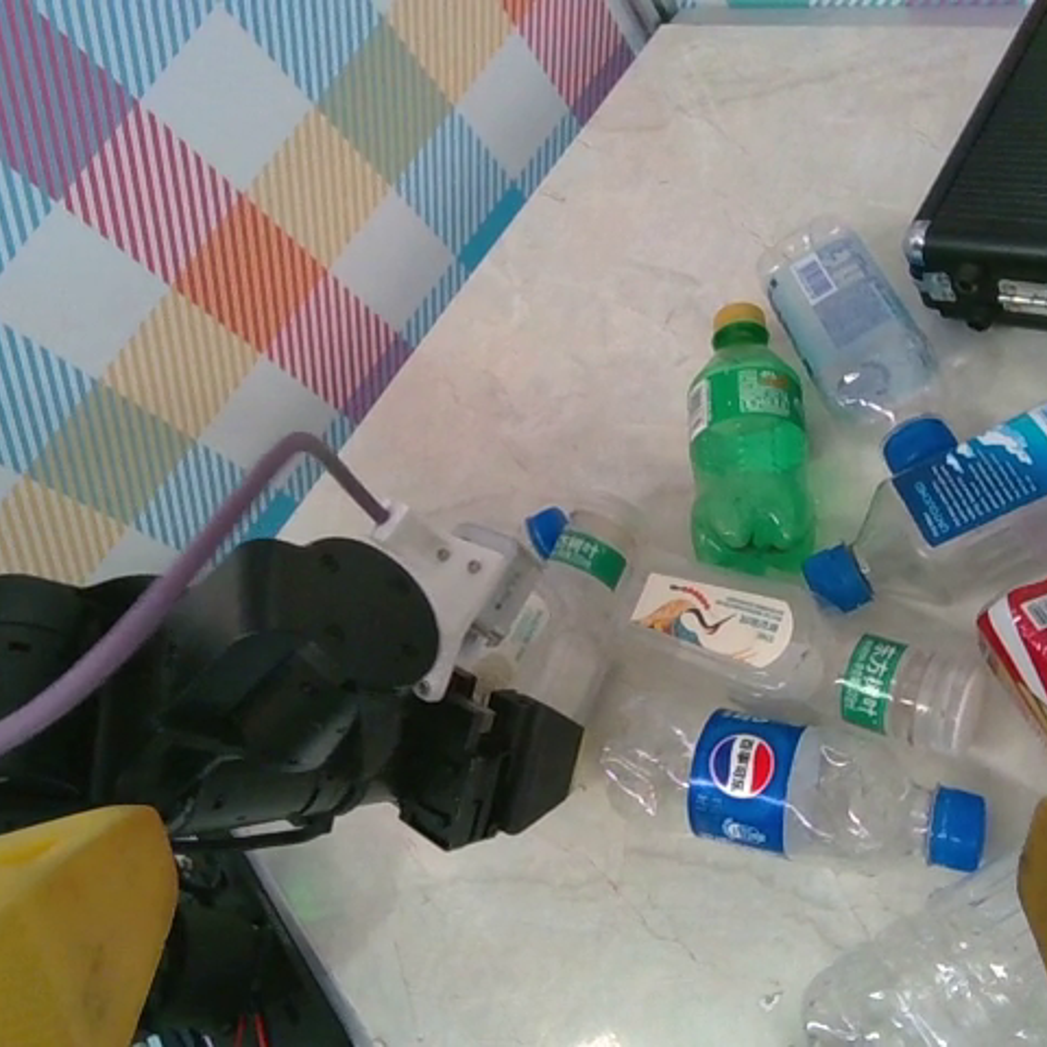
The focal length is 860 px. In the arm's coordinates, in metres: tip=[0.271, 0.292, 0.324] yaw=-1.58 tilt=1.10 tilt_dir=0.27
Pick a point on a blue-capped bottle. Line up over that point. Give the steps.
Blue-capped bottle: pixel (773, 786)
Where the gripper would land: (983, 1002)
Offset right in the picture ≈ -0.056 m
Offset up in the picture ≈ 0.076 m
Picture right, in the arm's axes = (cos(yaw), sin(yaw)) = (cos(-1.58), sin(-1.58)) = (-0.009, -1.000)
Picture up, in the arm's axes = (-sin(yaw), cos(yaw)) = (1.000, -0.009)
Move = offset right × picture right + offset up × picture up = -0.056 × (-0.009, -1.000) + 0.076 × (1.000, -0.009) = (0.077, 0.055) m
Goal = tip + move = (0.271, 0.292) + (0.077, 0.055) = (0.348, 0.347) m
Distance to move = √(0.077² + 0.055²) = 0.095 m
Lined up already (within 0.02 m)? 0.095 ≥ 0.02, so no
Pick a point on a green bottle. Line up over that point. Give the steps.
Green bottle: pixel (749, 441)
Where the gripper would land: (983, 1002)
Offset right in the picture ≈ -0.045 m
Offset up in the picture ≈ 0.244 m
Picture right, in the arm's axes = (cos(yaw), sin(yaw)) = (cos(-1.58), sin(-1.58)) = (-0.009, -1.000)
Picture up, in the arm's axes = (-sin(yaw), cos(yaw)) = (1.000, -0.009)
Move = offset right × picture right + offset up × picture up = -0.045 × (-0.009, -1.000) + 0.244 × (1.000, -0.009) = (0.244, 0.043) m
Goal = tip + move = (0.271, 0.292) + (0.244, 0.043) = (0.515, 0.335) m
Distance to move = √(0.244² + 0.043²) = 0.248 m
Lined up already (within 0.02 m)? 0.248 ≥ 0.02, so no
